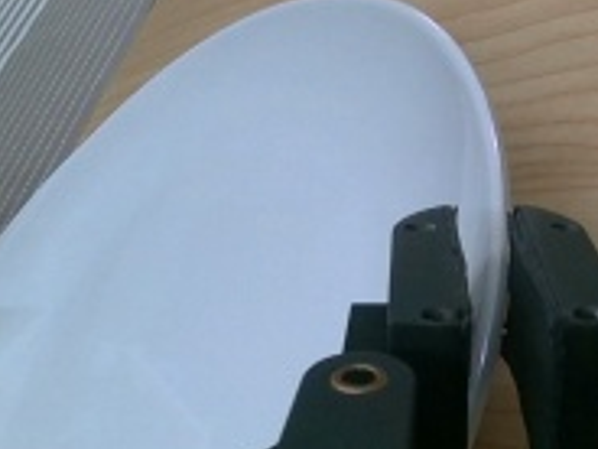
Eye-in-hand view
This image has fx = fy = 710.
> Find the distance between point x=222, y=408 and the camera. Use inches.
7.3 inches
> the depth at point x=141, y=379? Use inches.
8.3 inches
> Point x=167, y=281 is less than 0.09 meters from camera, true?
No
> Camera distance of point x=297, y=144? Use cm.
20.2 centimeters
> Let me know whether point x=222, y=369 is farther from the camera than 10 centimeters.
Yes
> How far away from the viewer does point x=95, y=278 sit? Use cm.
23.8 centimeters
